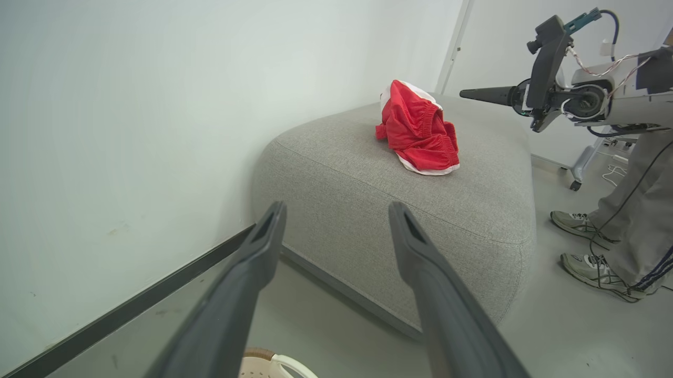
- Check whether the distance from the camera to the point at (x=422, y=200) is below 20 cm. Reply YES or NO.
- NO.
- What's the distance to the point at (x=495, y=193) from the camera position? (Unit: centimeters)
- Around 44.9 cm.
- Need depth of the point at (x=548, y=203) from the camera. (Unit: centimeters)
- Around 125.2 cm.
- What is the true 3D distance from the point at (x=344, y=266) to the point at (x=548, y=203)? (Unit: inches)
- Around 50.9 in.
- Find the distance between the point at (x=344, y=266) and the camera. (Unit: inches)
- Around 19.8 in.
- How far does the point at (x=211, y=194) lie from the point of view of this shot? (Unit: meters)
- Around 0.538 m.
